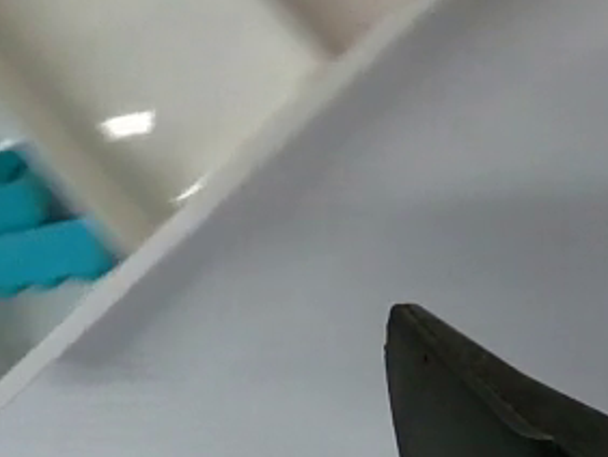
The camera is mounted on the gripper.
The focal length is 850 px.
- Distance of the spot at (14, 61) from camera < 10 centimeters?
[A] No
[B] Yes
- A
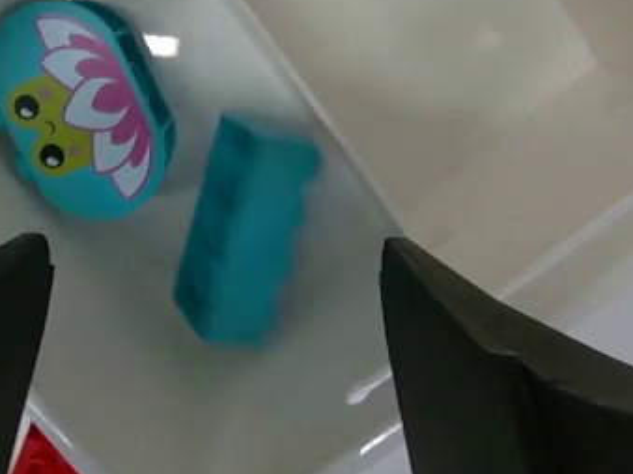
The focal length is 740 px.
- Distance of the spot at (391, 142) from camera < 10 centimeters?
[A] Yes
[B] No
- B
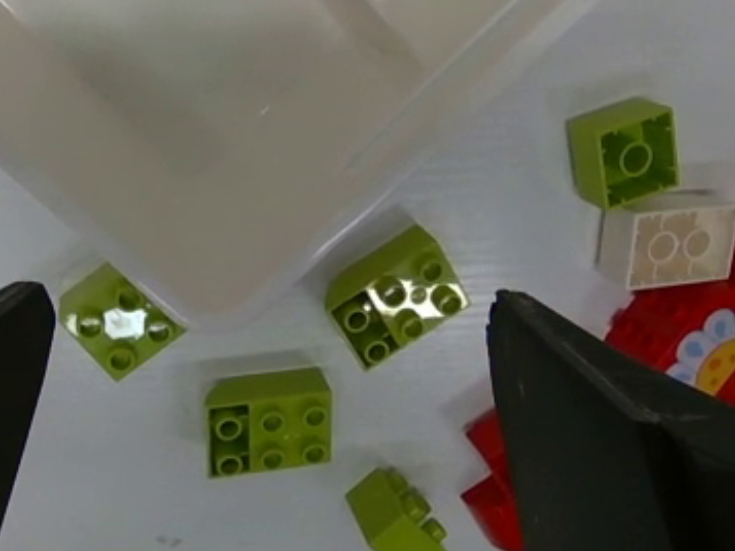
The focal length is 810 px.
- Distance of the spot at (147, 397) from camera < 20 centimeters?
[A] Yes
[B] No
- B
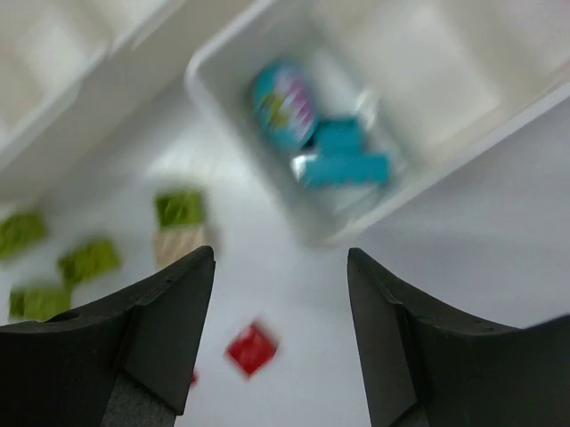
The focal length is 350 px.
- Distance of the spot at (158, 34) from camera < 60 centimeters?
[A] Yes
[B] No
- A
